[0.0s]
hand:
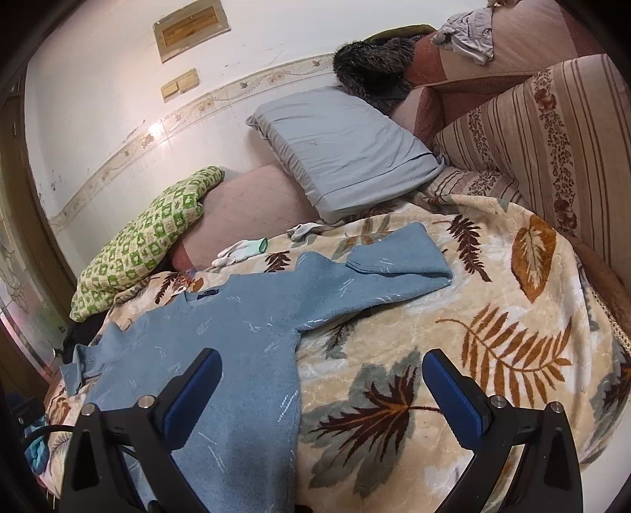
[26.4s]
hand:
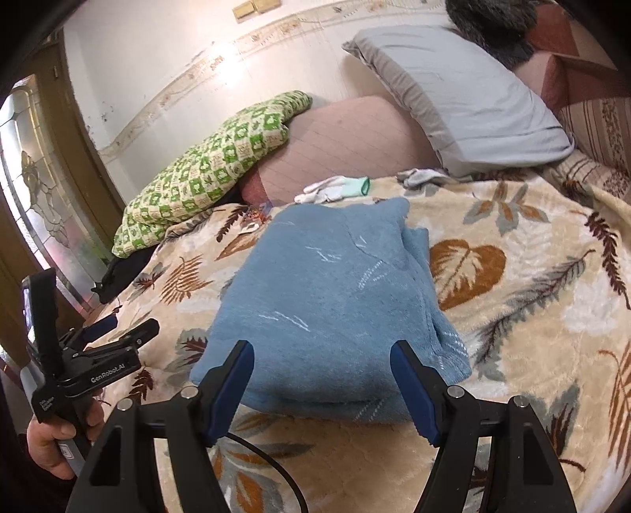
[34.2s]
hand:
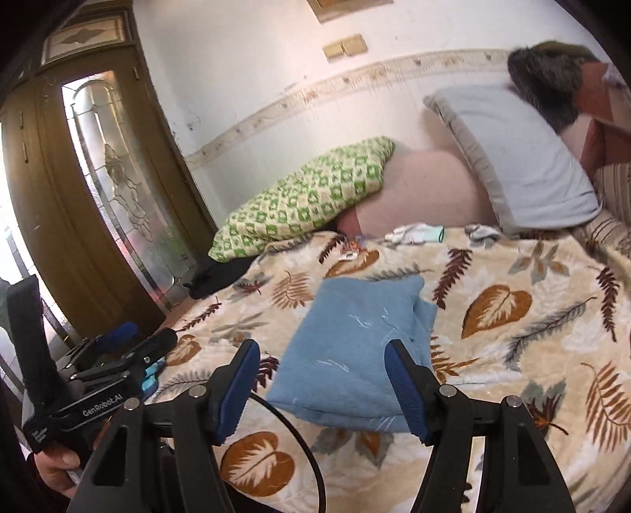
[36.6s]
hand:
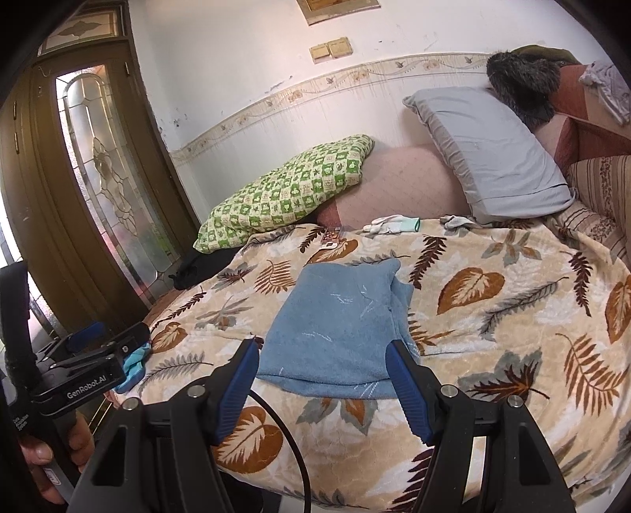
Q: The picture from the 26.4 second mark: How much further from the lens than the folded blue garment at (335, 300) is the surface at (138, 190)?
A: ~79.6 cm
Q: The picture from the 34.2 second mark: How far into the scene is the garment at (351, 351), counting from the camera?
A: ~35.4 cm
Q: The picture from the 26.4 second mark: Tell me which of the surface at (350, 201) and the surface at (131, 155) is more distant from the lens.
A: the surface at (131, 155)
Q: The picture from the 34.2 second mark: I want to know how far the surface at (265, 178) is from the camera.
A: ~117.5 cm
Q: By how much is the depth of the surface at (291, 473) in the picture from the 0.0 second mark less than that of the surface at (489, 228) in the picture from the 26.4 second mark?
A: 12.4 cm
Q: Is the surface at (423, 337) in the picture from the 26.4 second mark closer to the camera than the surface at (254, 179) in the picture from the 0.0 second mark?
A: yes
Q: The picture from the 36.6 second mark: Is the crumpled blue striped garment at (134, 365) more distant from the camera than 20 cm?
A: yes
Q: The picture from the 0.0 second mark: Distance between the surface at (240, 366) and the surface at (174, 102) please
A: ~106.1 cm
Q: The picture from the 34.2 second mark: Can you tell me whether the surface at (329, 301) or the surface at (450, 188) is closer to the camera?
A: the surface at (329, 301)
